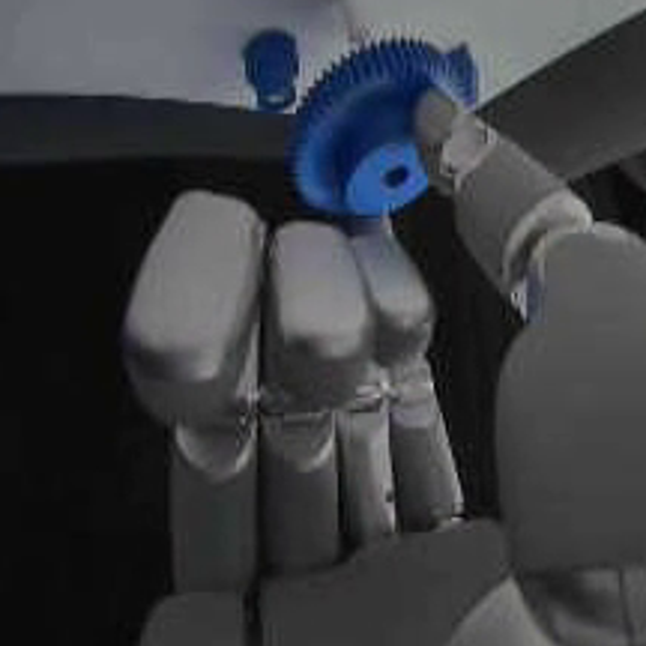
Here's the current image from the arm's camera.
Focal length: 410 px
<question>camera to the surface at (596, 73) distance pls
Round it.</question>
<answer>23 cm.</answer>
<question>camera to the surface at (497, 34) distance pls
Round it.</question>
<answer>17 cm.</answer>
<question>camera to the surface at (506, 40) distance pls
Round it.</question>
<answer>17 cm.</answer>
<question>camera to the surface at (195, 19) distance pls
Round it.</question>
<answer>13 cm.</answer>
<question>camera to the surface at (115, 142) distance pls
Round it.</question>
<answer>20 cm.</answer>
